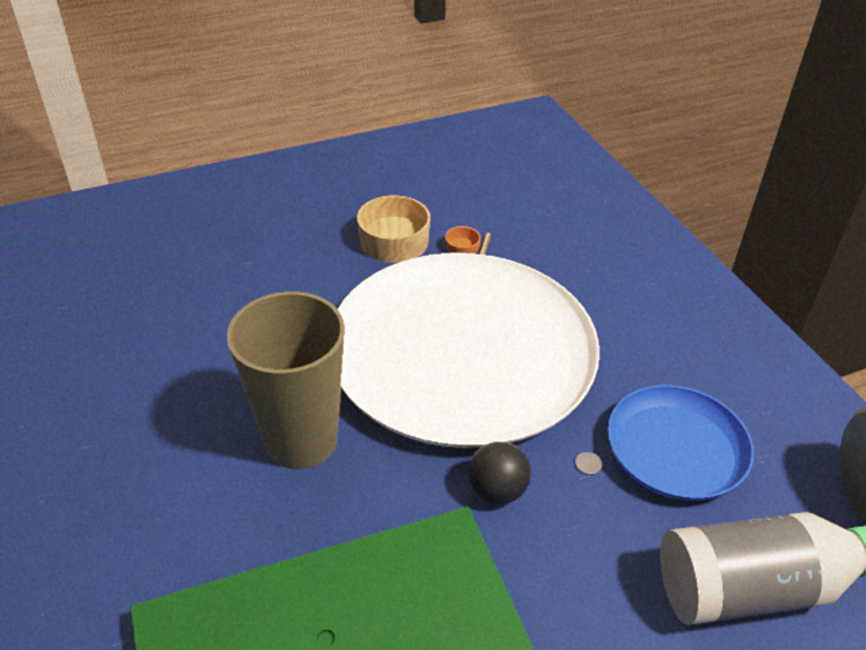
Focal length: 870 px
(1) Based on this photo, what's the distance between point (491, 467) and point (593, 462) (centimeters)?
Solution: 9.3 centimeters
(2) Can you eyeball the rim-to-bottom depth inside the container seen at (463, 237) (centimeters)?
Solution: 1.2 centimeters
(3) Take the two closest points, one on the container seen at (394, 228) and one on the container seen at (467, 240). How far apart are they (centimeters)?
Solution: 1.6 centimeters
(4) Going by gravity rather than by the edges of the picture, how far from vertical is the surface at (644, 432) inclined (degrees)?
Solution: 90°
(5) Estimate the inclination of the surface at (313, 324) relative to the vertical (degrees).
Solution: 6°
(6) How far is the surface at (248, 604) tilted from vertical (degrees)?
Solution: 90°
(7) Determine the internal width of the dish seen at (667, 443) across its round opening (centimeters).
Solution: 10.0 centimeters
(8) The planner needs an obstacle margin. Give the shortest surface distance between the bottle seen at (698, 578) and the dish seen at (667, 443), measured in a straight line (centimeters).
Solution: 3.3 centimeters
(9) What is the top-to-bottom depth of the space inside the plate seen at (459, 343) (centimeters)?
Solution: 1.7 centimeters
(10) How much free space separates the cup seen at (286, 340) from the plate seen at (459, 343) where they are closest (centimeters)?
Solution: 1.3 centimeters
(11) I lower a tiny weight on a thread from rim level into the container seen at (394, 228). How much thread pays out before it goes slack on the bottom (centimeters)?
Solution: 2.3 centimeters
